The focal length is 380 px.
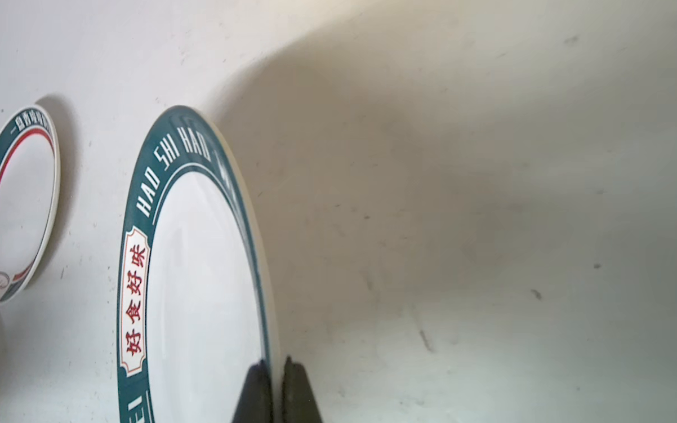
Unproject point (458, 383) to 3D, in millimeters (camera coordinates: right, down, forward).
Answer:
(44, 60, 164)

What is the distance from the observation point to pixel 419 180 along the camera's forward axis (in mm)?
175

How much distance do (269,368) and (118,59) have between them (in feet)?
1.012

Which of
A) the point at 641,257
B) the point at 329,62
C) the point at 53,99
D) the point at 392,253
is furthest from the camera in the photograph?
the point at 53,99

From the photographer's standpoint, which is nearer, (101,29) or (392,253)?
(392,253)

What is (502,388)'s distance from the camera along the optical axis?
0.157m

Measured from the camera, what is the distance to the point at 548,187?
155 mm

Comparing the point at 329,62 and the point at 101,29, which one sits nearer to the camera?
the point at 329,62

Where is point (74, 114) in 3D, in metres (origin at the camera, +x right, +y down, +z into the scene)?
(-0.247, -0.085, 0.315)

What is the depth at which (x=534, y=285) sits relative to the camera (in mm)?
155

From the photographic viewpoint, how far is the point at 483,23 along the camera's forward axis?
0.551 feet

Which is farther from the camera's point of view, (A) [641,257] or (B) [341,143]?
(B) [341,143]

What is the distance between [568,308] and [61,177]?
37.6 cm

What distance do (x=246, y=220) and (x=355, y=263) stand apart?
0.308 ft

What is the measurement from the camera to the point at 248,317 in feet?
0.460

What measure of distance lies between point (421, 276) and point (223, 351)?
87 millimetres

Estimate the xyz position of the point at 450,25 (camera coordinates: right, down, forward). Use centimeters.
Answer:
(4.9, -7.9, 17.4)

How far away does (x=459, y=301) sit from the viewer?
0.165m

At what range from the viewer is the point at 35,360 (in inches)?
11.84

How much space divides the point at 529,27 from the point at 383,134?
6.9 cm

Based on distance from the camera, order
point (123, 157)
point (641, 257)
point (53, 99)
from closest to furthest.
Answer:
point (641, 257), point (123, 157), point (53, 99)

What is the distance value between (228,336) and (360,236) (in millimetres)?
72

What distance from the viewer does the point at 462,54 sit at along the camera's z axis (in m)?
0.171
